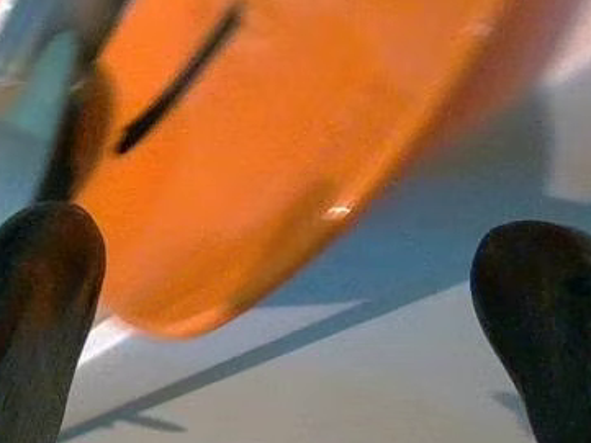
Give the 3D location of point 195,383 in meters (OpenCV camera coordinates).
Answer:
(-0.044, 0.070, 0.289)

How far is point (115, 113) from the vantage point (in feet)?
0.925

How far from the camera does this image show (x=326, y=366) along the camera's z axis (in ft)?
0.851

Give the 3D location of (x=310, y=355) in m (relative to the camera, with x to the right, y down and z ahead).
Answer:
(0.005, 0.049, 0.248)

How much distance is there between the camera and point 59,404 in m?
0.084

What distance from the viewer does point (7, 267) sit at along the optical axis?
0.076 meters

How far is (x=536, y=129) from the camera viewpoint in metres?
0.115

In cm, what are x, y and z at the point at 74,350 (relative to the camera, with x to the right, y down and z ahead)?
(-3.1, 1.8, 9.0)

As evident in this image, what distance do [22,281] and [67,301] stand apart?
0.039 feet

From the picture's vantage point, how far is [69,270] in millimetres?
86

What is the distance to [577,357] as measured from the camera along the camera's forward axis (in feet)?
0.259

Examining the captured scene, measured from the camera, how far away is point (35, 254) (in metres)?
0.080

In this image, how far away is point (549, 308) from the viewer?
0.276ft
